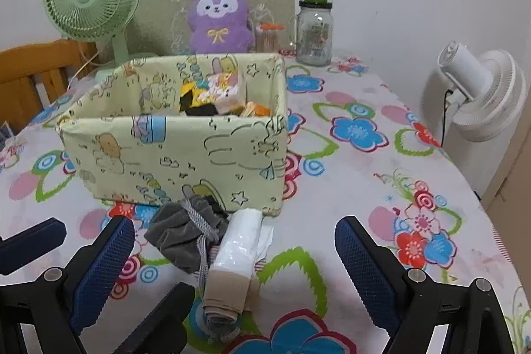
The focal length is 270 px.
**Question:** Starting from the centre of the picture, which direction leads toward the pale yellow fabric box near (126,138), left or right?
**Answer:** left

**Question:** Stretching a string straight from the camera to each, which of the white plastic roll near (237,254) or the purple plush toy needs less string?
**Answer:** the white plastic roll

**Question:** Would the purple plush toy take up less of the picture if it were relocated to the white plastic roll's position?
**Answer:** no

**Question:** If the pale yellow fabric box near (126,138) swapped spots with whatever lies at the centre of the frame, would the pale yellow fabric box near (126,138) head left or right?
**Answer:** right

